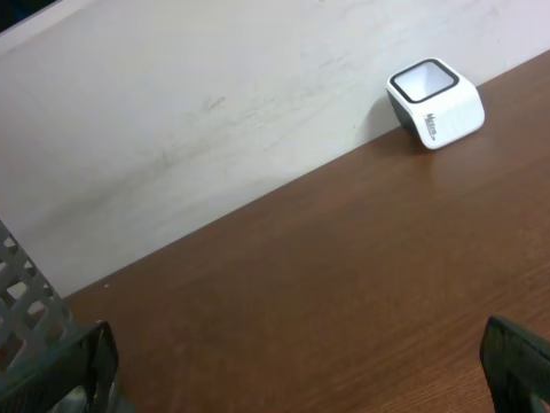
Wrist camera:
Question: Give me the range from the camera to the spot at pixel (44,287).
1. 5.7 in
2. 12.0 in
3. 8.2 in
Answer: 2

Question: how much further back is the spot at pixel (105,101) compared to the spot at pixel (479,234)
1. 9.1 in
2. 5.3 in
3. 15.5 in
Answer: 1

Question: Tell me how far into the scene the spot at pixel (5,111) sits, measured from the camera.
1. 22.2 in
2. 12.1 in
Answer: 1

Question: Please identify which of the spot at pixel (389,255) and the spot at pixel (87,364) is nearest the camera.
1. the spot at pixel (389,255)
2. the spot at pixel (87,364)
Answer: 2

